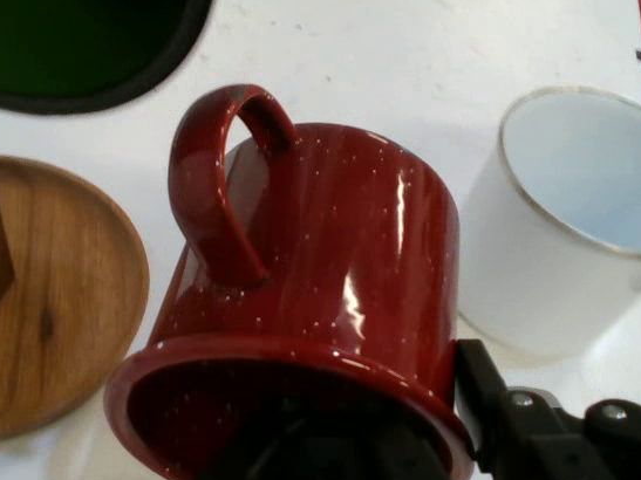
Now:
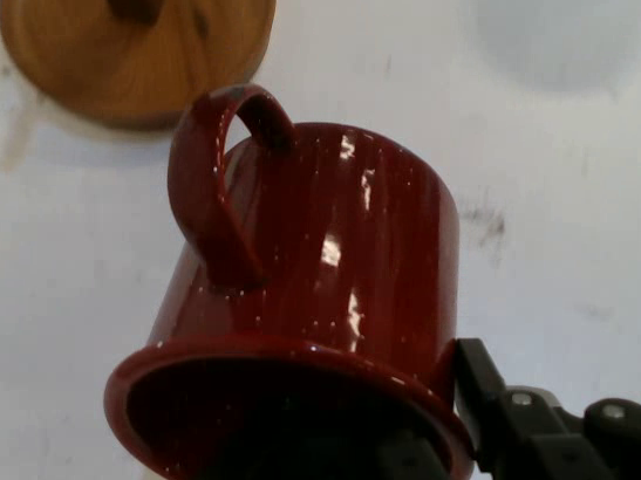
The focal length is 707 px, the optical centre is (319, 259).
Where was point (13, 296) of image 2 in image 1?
out of view
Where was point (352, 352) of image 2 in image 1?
moved
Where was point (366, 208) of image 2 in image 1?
moved
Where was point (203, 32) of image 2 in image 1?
[47, 333]
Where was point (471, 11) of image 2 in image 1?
hidden
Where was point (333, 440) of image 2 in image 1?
moved
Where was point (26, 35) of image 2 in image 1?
out of view
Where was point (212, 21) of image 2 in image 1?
[62, 323]
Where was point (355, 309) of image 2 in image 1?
moved
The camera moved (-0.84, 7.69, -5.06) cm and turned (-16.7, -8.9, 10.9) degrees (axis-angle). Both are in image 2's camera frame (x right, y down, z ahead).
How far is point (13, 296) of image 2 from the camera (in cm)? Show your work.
Match in image 1: out of view, so can't triangulate
Depth ≈ 34.8 cm
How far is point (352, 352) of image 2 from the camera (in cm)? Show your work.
Match in image 1: it moved, so can't triangulate
Depth ≈ 13.2 cm
